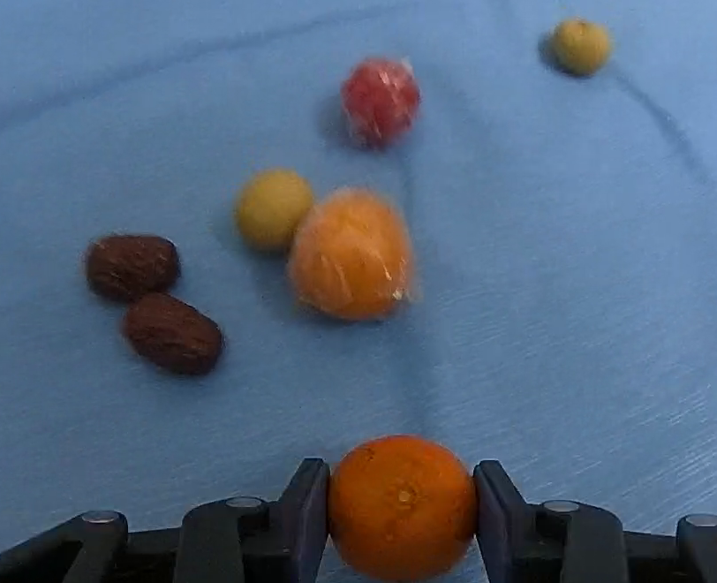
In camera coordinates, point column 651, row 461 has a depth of 173 mm.
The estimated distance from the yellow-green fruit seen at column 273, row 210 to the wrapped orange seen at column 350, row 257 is 36 mm.
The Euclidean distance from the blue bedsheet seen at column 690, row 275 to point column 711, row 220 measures 29 mm.
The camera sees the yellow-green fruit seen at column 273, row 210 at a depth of 196 mm.
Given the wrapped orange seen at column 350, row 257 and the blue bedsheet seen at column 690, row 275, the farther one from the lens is the blue bedsheet.
